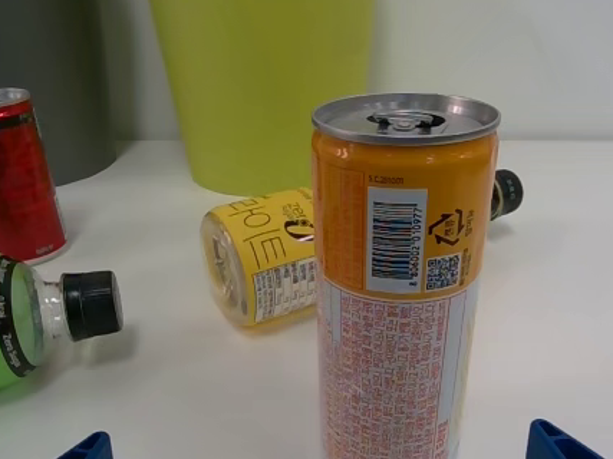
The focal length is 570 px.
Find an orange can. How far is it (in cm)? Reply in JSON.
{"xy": [402, 210], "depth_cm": 14.3}
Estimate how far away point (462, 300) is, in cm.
16.4
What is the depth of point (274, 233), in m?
0.273
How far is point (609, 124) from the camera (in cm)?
58.6
